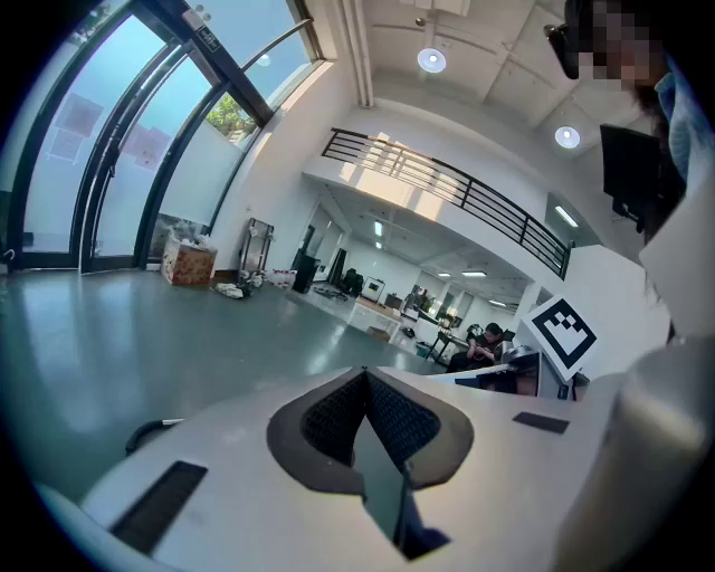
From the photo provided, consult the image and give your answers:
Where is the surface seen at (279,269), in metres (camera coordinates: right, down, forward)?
(-1.994, -0.358, 3.919)

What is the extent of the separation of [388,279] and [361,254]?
5.910 ft

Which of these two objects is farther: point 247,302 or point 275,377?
point 247,302

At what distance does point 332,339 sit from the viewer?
7.268 ft

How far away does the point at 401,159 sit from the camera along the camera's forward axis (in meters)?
2.91

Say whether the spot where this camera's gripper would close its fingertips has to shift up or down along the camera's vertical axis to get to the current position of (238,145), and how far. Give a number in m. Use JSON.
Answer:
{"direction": "up", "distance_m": 2.096}

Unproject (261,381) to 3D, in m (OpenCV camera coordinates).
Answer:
(-0.714, 0.706, 1.020)

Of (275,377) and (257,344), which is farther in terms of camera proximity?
(257,344)

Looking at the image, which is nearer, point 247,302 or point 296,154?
point 247,302

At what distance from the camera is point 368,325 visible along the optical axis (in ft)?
11.08

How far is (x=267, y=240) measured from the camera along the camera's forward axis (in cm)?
293.7

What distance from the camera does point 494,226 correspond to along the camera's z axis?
2661 mm

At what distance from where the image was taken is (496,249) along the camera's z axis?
8.172ft

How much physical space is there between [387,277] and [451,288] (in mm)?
3220

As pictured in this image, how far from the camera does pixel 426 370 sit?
2389 millimetres

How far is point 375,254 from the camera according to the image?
7992 mm

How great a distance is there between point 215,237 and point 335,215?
4434mm

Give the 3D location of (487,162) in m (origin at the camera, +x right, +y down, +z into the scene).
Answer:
(2.695, -2.592, 2.598)

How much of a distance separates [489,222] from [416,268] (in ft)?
16.47

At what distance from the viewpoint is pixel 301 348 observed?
1.68 meters

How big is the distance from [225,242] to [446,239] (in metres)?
4.46

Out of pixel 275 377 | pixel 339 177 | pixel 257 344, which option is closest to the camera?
pixel 275 377

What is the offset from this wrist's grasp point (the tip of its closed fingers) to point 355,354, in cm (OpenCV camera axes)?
(-6.9, 84.4, 193.6)

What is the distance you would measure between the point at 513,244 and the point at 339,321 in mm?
3551

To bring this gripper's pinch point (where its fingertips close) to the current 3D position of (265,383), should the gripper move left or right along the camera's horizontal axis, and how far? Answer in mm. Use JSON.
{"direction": "left", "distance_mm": 693}

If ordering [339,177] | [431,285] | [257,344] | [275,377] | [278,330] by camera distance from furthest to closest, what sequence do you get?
1. [431,285]
2. [339,177]
3. [278,330]
4. [257,344]
5. [275,377]

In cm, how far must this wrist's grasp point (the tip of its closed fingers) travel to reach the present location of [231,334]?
174.4
